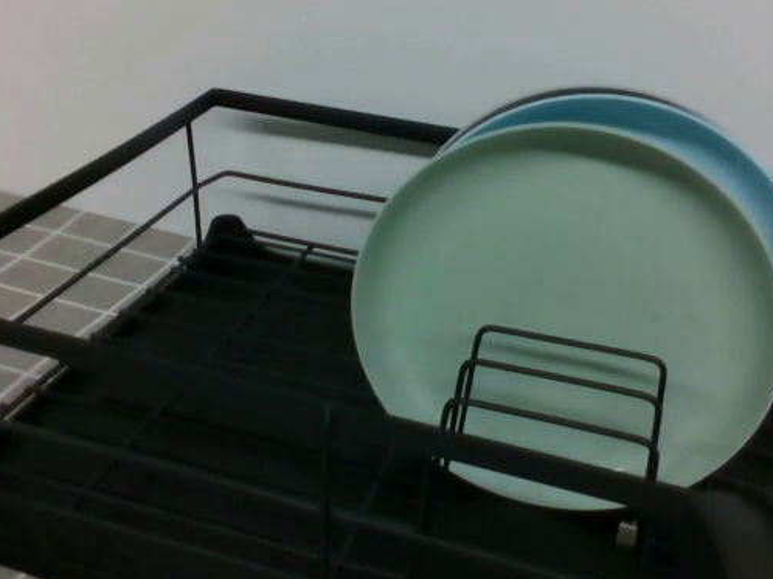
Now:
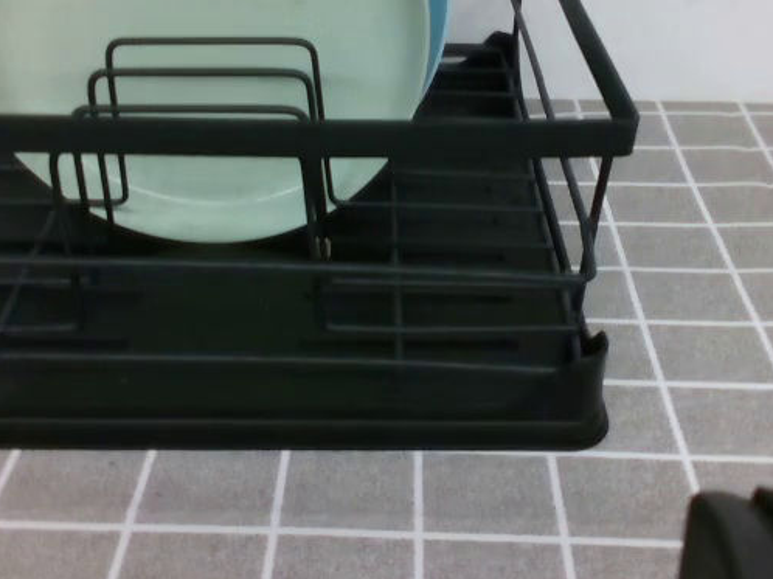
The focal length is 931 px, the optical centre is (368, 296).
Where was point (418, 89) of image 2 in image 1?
[761, 412]
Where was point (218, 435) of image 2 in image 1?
out of view
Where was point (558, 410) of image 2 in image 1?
out of view
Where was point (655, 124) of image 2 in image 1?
out of view
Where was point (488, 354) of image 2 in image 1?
out of view
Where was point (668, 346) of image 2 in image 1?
out of view
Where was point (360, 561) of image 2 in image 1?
out of view
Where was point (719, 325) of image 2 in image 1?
out of view
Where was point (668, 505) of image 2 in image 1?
out of view
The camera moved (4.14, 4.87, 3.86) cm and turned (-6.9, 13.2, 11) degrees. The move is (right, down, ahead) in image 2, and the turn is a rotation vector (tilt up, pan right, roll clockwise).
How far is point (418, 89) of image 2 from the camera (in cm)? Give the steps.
In image 1: (761, 412)
Lens distortion: small
With the camera's turn undone = (761, 412) rotated by (6.9, -13.2, -11) degrees = (530, 244)
Shift in y = 244 − 89 = 155 px
Pixels from centre = 244 − 296 = -52 px
Depth = (focal length × move down − pixels from centre × move ahead) ÷ shift = (931 × 4.87 − (-52) × 3.86) ÷ 155 = (4533.97 − (-200.72)) ÷ 155 = 4734.69 ÷ 155 = 30.5 cm
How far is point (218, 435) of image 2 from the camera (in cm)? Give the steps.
In image 1: out of view, so can't triangulate
Depth by eye ≈ 27.5 cm
